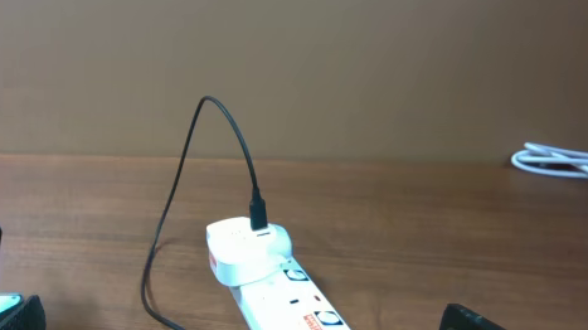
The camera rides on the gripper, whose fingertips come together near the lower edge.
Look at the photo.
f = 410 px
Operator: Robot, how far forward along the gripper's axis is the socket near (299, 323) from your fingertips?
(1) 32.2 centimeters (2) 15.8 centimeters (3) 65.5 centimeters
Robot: (2) 15.8 centimeters
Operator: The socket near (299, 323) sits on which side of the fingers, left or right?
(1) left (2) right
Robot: (2) right
